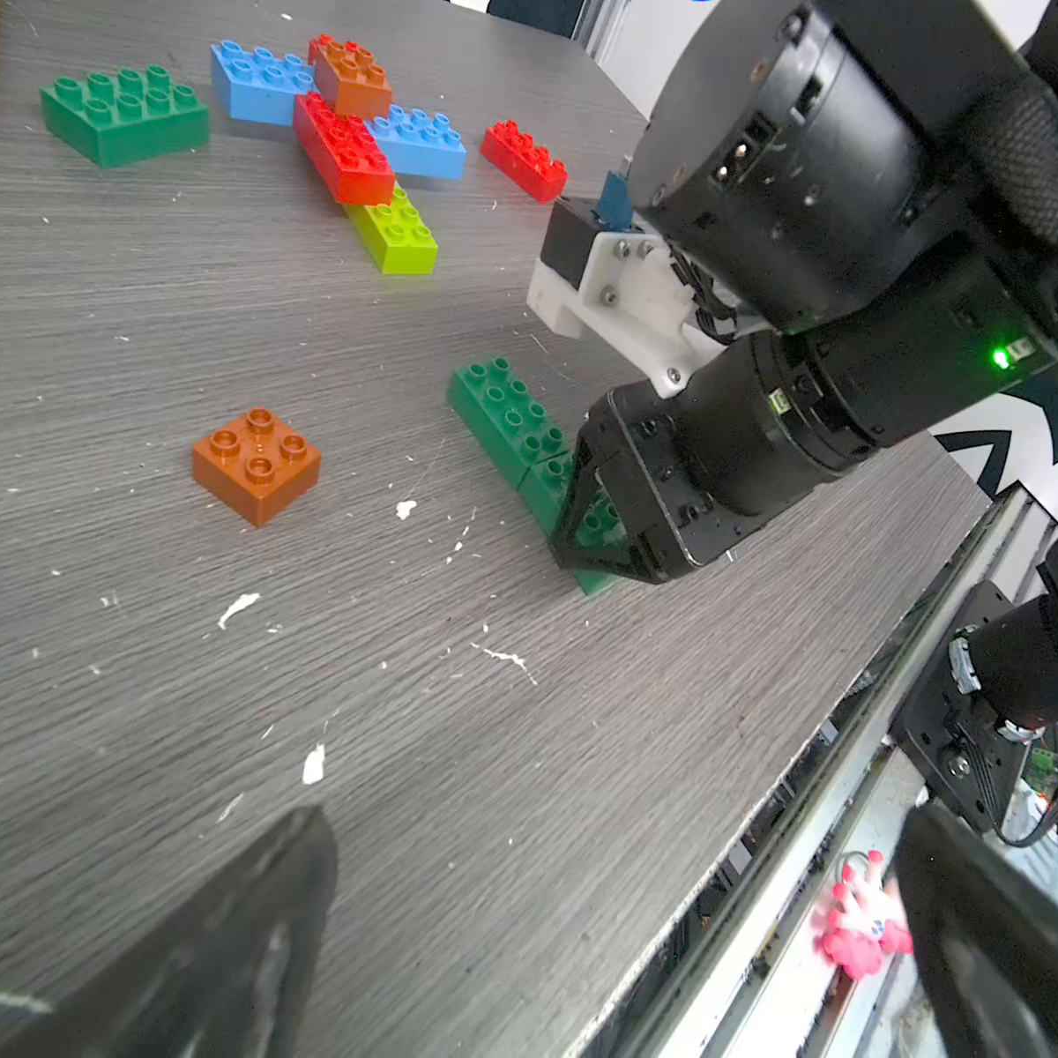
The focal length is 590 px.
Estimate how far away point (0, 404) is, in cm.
21.3
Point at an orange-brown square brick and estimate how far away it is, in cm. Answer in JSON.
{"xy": [257, 460], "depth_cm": 22.4}
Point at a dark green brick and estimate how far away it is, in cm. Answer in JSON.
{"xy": [127, 115], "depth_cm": 29.3}
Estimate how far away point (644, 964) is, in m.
0.214
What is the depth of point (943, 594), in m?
0.439
